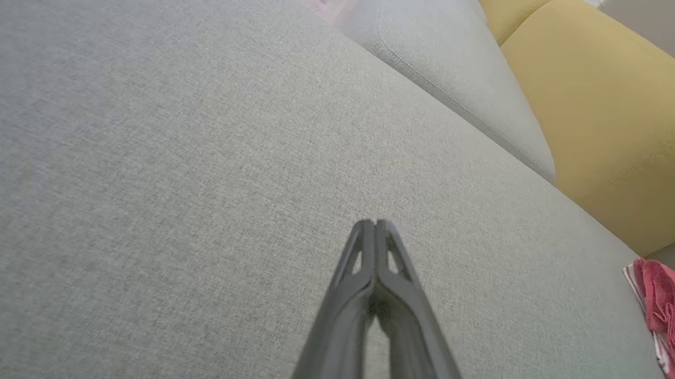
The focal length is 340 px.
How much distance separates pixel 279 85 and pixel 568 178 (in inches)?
30.14

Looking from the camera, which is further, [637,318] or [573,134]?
[573,134]

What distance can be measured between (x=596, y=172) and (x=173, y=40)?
830 millimetres

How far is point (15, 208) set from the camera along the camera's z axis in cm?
14.6

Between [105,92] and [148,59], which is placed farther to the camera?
[148,59]

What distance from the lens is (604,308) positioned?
337 mm

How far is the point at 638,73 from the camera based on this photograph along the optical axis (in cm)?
74.2

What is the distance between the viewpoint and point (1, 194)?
0.481 feet

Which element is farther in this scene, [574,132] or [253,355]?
[574,132]

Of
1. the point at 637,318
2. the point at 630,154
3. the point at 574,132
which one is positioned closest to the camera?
the point at 637,318

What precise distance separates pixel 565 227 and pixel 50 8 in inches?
20.85

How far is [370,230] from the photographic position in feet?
0.317

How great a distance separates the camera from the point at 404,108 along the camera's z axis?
37.1cm

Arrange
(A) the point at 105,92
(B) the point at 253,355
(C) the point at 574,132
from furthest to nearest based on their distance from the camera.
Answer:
(C) the point at 574,132, (A) the point at 105,92, (B) the point at 253,355

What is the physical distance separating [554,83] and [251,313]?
117.4 cm

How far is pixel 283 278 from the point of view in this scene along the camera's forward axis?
18.3 cm

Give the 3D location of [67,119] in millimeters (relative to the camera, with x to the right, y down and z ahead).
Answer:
(-132, -34, 177)

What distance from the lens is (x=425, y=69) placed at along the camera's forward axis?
62.5cm

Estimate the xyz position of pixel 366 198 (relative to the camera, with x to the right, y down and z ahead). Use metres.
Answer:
(0.021, 0.007, 0.244)

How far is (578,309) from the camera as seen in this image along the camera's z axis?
0.998 ft

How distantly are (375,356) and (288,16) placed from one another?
1.130 feet

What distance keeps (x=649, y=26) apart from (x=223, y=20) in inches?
65.52

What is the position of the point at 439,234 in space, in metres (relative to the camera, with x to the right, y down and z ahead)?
(0.080, 0.036, 0.261)
